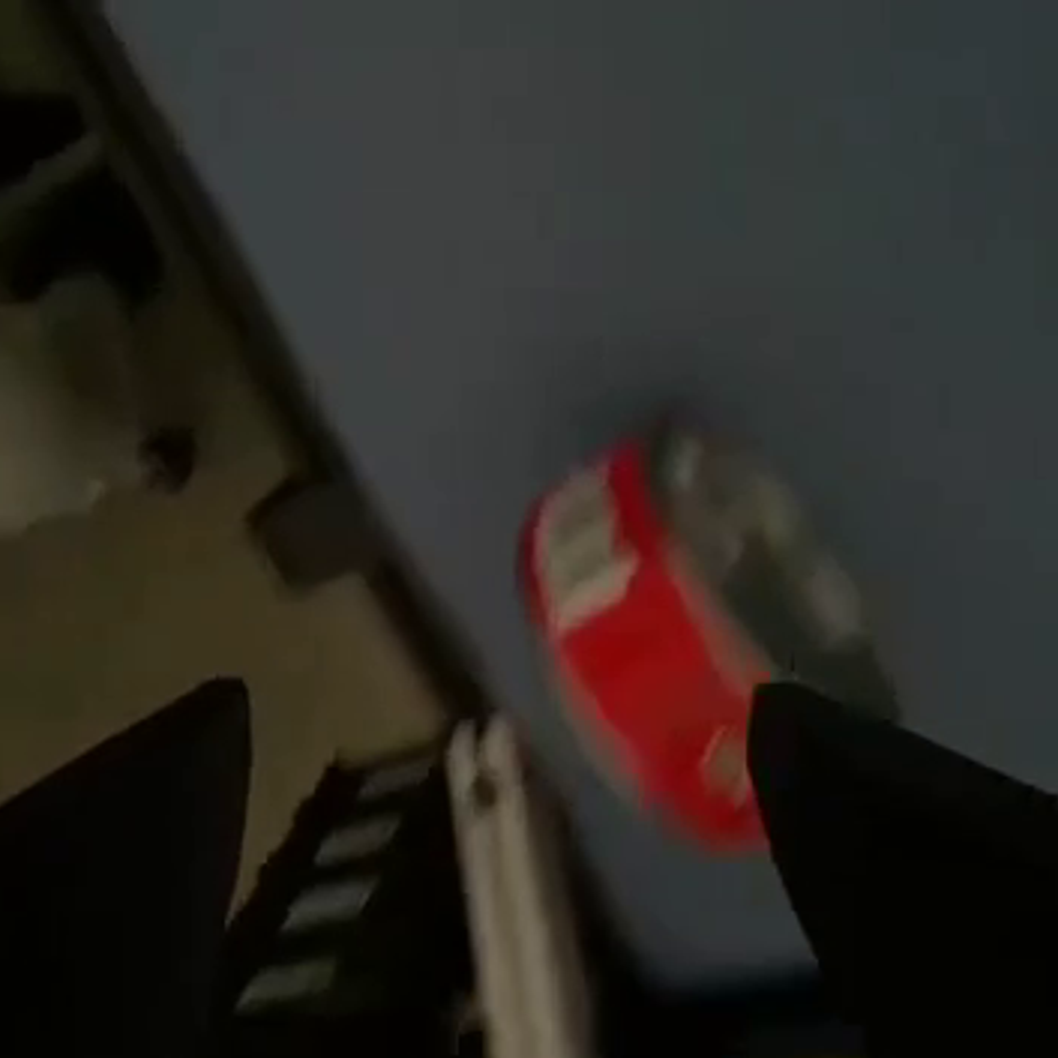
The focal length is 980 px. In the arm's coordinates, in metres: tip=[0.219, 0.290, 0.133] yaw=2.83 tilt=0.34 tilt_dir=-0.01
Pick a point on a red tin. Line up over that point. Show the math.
Red tin: at (654, 666)
Going straight down, the gripper lands at: (617, 464)
Gap right in the image ≈ 0.012 m
Gap up in the image ≈ -0.027 m
Image right, in the arm's axes = (cos(yaw), sin(yaw)) = (cos(2.83), sin(2.83)) = (-0.952, 0.307)
Image up, in the arm's axes = (-sin(yaw), cos(yaw)) = (-0.307, -0.952)
Move = gap right × image right + gap up × image up = 0.012 × (-0.952, 0.307) + (-0.027) × (-0.307, -0.952) = (-0.003, 0.029) m
Goal = tip + move = (0.219, 0.290) + (-0.003, 0.029) = (0.216, 0.319) m
Distance to move = √((-0.003)² + 0.029²) = 0.029 m
Lined up before moving (within 0.02 m)? 0.029 ≥ 0.02, so no
